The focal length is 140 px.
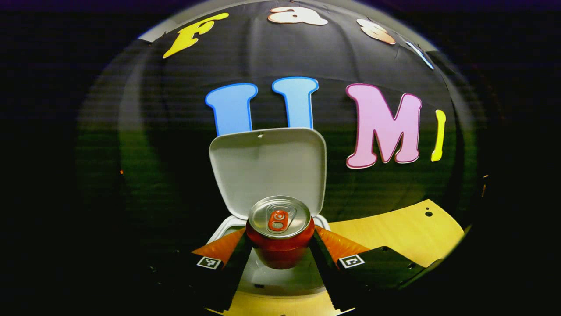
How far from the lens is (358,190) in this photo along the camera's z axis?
1.491 ft

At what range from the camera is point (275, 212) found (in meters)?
0.105

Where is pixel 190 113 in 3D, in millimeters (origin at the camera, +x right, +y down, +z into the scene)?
(-273, -164, 340)

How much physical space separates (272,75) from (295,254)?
1.397ft

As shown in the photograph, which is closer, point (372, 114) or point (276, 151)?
point (276, 151)

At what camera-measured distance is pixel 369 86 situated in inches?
12.16

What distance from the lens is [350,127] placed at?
0.366 meters

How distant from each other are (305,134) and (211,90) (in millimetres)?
329

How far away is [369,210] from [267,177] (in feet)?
1.782

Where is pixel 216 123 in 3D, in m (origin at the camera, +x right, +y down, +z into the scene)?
(-0.183, -0.120, 0.357)

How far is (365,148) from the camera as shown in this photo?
1.254ft

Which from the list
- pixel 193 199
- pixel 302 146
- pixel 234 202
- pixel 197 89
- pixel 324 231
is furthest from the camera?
pixel 193 199

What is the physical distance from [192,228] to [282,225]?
2.131ft

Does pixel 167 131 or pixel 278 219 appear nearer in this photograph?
pixel 278 219

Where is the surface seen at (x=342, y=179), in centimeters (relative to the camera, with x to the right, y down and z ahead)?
(20.6, 6.9, 43.5)

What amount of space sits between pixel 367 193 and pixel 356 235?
0.209m

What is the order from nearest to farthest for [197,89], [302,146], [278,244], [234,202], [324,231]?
[278,244] → [324,231] → [302,146] → [234,202] → [197,89]

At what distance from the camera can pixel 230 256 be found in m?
0.077

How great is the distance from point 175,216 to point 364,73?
3.180ft

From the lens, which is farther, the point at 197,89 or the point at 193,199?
the point at 193,199

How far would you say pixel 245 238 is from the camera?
10.8 centimetres

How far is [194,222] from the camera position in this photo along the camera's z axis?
1.604ft

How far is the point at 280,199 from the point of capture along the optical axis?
0.394ft
